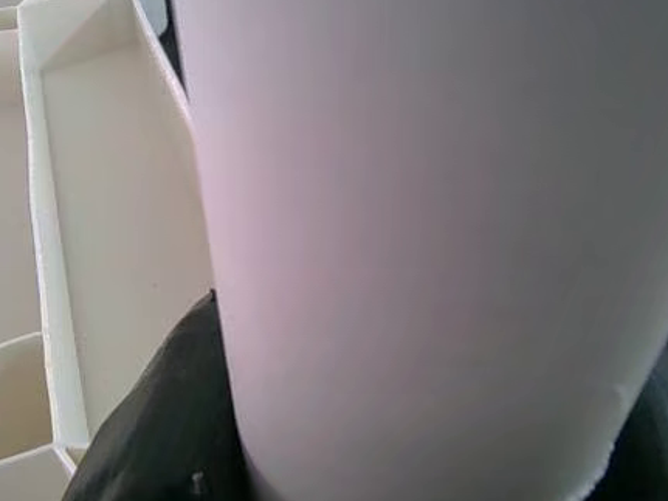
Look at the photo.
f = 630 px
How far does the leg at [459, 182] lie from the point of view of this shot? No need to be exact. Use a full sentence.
In camera coordinates, the leg at [459, 182] has a depth of 46 millimetres.
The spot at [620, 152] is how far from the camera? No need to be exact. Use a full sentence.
From the viewpoint of this photo, the spot at [620, 152] is 44 millimetres away.
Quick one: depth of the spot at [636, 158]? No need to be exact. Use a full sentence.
The z-distance from the camera to the spot at [636, 158] is 45 millimetres.
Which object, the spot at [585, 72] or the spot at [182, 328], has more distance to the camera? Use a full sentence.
Comparing the spot at [182, 328] and the spot at [585, 72], the more distant object is the spot at [182, 328].
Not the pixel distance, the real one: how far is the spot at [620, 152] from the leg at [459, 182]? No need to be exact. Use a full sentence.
The actual distance between the spot at [620, 152] and the leg at [459, 182] is close to 11 millimetres.
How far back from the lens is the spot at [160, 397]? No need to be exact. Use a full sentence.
From where the picture was taken, the spot at [160, 397] is about 63 millimetres away.
